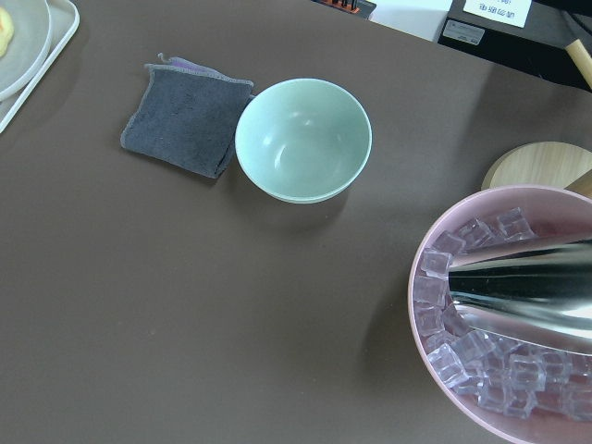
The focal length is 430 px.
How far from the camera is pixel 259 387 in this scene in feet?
1.326

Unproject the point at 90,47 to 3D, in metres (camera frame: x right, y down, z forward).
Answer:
(-0.260, -0.218, 0.537)

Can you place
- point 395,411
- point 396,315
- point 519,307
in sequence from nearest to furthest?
point 519,307
point 395,411
point 396,315

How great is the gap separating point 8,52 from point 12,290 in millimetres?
305

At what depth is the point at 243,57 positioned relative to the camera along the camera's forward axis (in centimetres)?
52.0

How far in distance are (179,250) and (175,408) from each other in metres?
0.153

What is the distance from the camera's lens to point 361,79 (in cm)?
50.1

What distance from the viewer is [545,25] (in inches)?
21.89

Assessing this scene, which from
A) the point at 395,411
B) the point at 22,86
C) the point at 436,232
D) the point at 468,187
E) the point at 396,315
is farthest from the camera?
the point at 22,86

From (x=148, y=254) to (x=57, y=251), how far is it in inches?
3.93

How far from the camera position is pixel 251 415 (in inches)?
15.62

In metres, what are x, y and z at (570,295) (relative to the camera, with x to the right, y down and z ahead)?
(0.199, 0.055, 0.311)

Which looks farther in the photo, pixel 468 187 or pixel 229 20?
pixel 229 20

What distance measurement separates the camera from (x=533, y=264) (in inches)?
12.98

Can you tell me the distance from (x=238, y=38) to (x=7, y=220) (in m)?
0.339

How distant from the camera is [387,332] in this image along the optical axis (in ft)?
1.352

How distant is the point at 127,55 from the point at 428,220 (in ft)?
1.354

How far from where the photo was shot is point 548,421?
1.095 ft

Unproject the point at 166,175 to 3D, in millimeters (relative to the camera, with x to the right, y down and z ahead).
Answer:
(-145, -51, 477)

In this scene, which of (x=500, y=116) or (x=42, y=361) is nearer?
(x=42, y=361)

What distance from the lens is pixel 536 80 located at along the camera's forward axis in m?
0.487

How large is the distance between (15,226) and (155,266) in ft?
0.556

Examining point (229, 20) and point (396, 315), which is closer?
point (396, 315)
